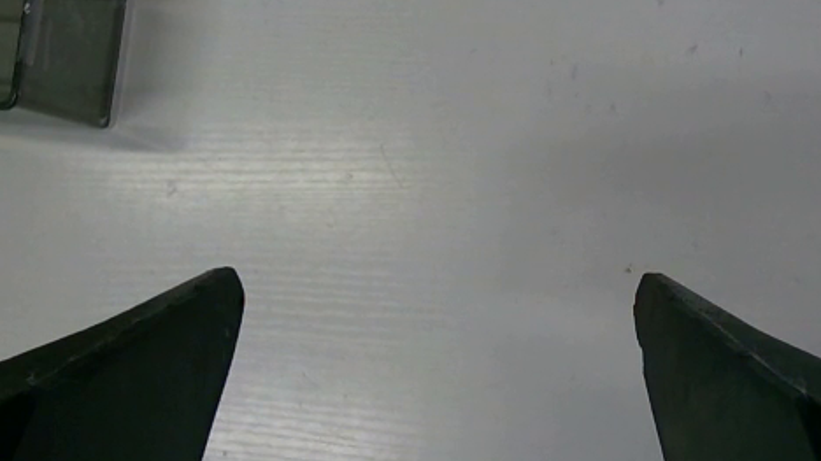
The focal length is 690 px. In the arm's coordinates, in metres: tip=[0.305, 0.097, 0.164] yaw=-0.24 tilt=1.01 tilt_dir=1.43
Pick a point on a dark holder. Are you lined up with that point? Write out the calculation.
Dark holder: pixel (2, 20)
Where the gripper would land, going straight down: (506, 288)
Error right in the picture ≈ -0.246 m
Error up in the picture ≈ 0.130 m
Picture right, in the arm's axes = (cos(yaw), sin(yaw)) = (cos(-0.24), sin(-0.24)) = (0.971, -0.238)
Picture up, in the arm's axes = (-sin(yaw), cos(yaw)) = (0.238, 0.971)
Move = error right * picture right + error up * picture up = -0.246 * (0.971, -0.238) + 0.130 * (0.238, 0.971) = (-0.208, 0.185) m
New position = tip + move = (0.305, 0.097) + (-0.208, 0.185) = (0.097, 0.282) m
Length of the move = sqrt((-0.208)^2 + 0.185^2) = 0.278 m
Lined up (within 0.02 m)? 0.278 >= 0.02, so no
